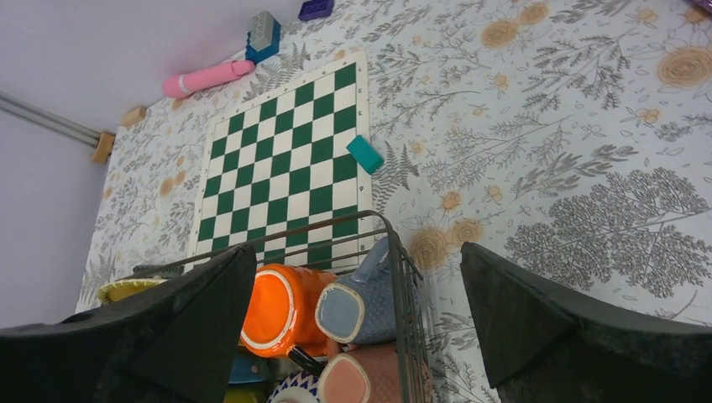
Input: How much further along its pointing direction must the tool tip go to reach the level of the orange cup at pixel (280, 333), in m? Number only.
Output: 0.032
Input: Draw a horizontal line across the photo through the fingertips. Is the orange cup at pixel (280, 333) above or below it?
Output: below
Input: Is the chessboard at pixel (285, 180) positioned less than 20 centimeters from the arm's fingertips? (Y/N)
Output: N
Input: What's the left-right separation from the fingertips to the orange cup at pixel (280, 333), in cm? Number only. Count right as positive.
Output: -6.6
